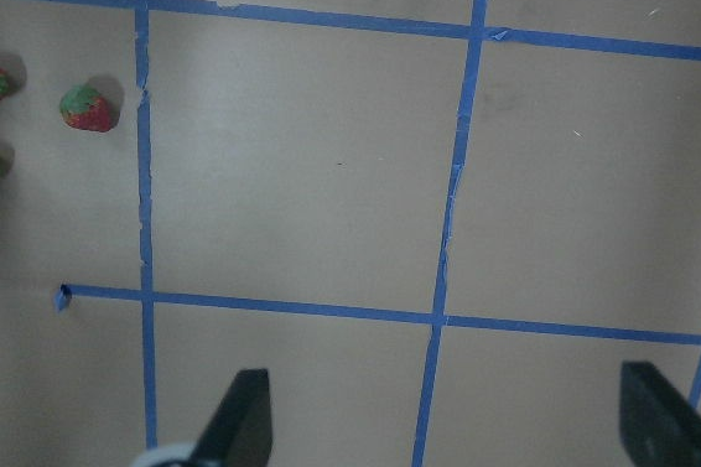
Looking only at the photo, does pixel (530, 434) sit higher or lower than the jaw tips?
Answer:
lower
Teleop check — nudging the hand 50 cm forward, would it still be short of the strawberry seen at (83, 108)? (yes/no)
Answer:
no
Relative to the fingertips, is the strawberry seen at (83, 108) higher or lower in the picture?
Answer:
higher
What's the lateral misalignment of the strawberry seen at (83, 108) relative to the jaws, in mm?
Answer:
left by 236 mm
